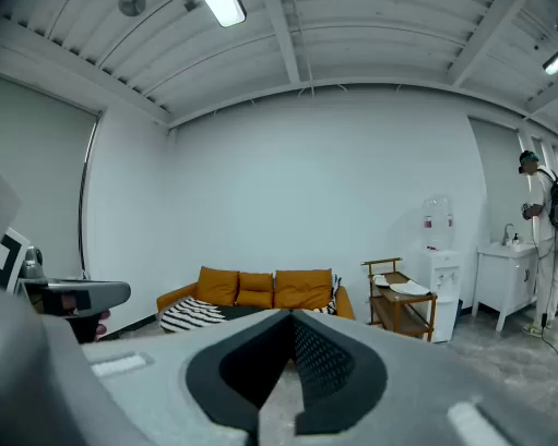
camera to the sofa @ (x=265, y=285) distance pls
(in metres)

Approximately 1.510 metres.

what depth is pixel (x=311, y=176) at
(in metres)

Approximately 1.578 metres.

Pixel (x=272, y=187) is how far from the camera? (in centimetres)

Approximately 168.7 centimetres.

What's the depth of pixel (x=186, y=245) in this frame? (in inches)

Approximately 78.2 inches.

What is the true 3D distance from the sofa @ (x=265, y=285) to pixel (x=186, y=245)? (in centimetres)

Approximately 120.3 centimetres.

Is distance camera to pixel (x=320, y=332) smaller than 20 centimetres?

Yes.

